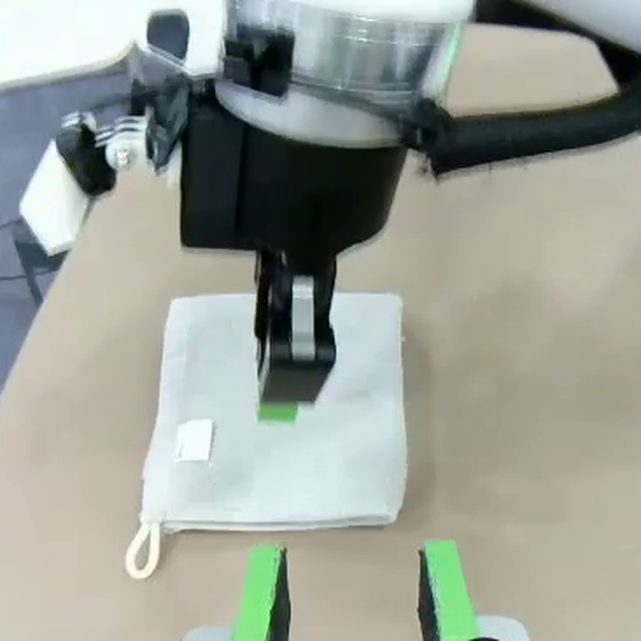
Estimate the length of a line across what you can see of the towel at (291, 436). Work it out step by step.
Real span ≈ 18.1 cm
Edges: (153, 436), (405, 436)
Span in the image = 405 - 153 = 252 px
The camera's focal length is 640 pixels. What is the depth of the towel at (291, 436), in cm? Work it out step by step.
Depth = focal length · real span / span in the image = 640 · 18.1 / 252 = 46.0 cm
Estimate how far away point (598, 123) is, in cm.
19.7
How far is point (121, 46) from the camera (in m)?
0.869
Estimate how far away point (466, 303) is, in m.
0.504
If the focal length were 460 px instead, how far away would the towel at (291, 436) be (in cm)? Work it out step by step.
Depth = focal length · real span / span in the image = 460 · 18.1 / 252 = 33.0 cm
